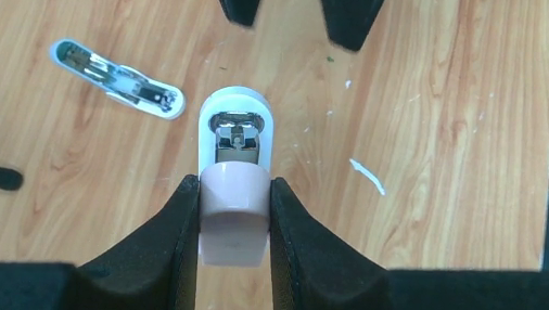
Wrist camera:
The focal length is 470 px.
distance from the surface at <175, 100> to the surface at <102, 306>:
13.5 inches
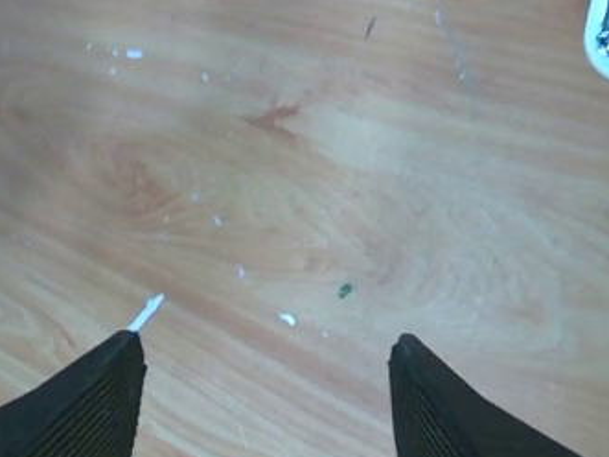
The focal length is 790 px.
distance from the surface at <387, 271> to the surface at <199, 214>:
3.2 inches
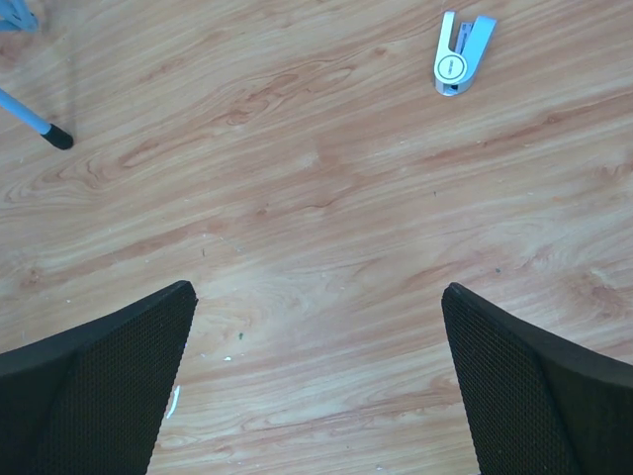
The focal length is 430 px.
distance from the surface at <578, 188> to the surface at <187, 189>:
13.9 inches
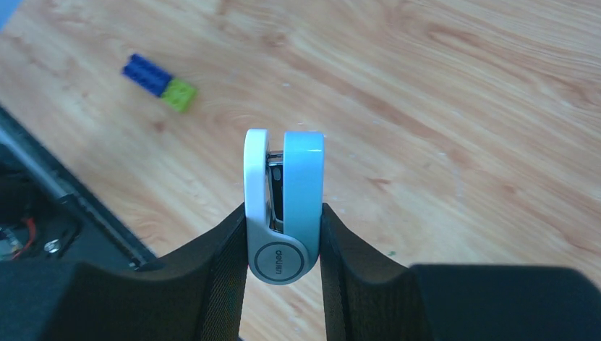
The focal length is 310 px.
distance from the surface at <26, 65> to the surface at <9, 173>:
6.5 inches
